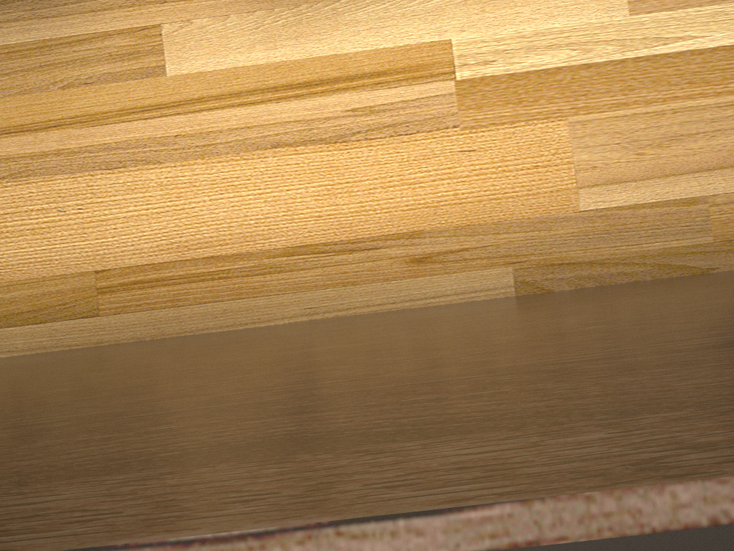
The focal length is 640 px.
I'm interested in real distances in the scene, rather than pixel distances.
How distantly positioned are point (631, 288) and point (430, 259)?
14.5 inches

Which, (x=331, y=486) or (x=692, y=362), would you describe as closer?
(x=331, y=486)

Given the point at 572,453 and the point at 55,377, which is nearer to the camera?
the point at 572,453

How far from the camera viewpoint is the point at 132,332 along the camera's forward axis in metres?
1.26

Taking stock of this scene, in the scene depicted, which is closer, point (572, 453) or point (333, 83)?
point (572, 453)

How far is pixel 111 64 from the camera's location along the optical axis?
4.17 feet

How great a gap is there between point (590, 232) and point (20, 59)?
3.89ft

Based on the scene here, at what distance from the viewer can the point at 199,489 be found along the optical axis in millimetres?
331

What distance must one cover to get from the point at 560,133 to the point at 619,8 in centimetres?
27

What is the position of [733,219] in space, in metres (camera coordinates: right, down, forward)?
(0.71, -0.06, 1.23)

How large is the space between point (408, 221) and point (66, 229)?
0.68 m

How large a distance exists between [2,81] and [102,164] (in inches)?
10.4

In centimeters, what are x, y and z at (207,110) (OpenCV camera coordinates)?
(-32, -27, 127)

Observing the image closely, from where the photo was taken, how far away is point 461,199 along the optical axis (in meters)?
1.25

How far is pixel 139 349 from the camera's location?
1.10m

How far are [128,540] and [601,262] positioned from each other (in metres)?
1.12

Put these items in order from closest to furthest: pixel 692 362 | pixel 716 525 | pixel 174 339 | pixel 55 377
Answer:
pixel 716 525
pixel 692 362
pixel 55 377
pixel 174 339

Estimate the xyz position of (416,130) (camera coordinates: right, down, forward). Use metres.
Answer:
(0.10, -0.23, 1.25)

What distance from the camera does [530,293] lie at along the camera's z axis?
4.08ft

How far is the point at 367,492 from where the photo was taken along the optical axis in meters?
0.30

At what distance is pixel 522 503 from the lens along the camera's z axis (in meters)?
0.27

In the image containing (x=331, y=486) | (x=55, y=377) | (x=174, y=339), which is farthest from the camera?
(x=174, y=339)

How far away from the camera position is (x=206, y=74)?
49.8 inches
